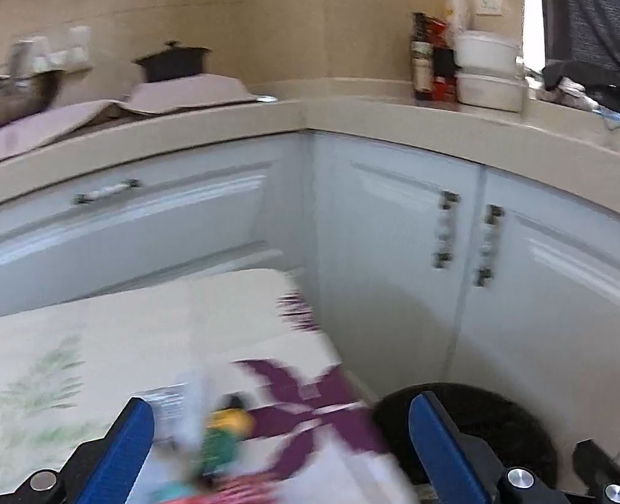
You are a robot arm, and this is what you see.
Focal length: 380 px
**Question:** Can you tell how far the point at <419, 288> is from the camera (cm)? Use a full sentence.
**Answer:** From where the picture was taken, the point at <419, 288> is about 63.0 cm away.

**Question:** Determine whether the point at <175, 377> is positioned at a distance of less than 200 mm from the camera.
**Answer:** No.

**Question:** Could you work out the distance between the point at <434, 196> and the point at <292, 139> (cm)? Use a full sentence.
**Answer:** As the crow flies, the point at <434, 196> to the point at <292, 139> is 32.8 cm.

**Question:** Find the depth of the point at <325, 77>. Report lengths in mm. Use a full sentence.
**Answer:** In camera coordinates, the point at <325, 77> has a depth of 836 mm.

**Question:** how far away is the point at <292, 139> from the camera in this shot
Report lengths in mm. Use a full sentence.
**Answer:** Looking through the camera, the point at <292, 139> is about 747 mm away.

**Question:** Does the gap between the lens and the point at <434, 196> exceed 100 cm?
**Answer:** No.

